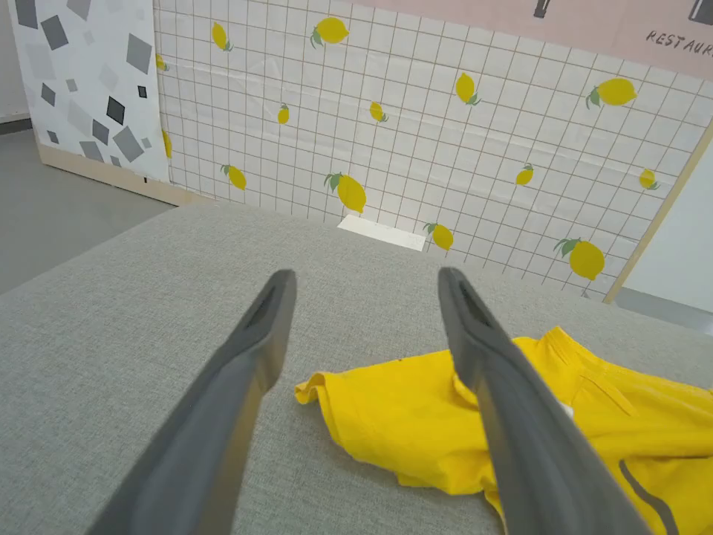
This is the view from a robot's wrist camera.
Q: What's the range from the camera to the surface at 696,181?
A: Close to 849 millimetres.
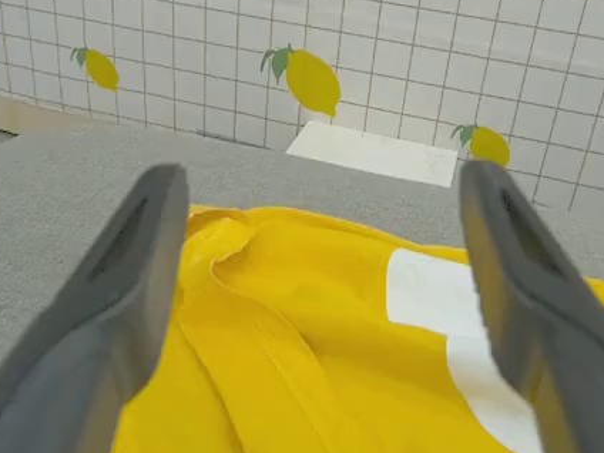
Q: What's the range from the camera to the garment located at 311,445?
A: Close to 263 millimetres.
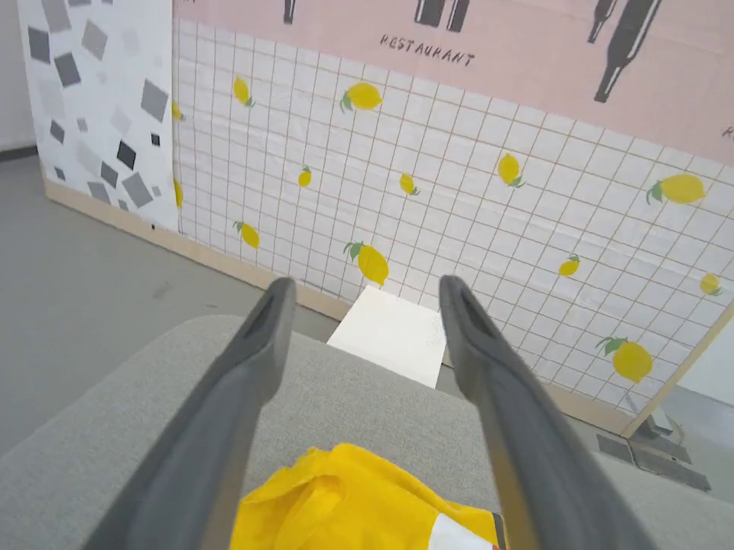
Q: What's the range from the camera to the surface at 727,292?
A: Close to 674 millimetres.
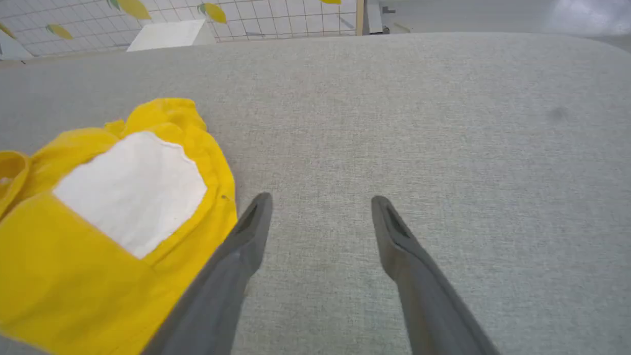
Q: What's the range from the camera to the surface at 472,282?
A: Close to 155 millimetres.
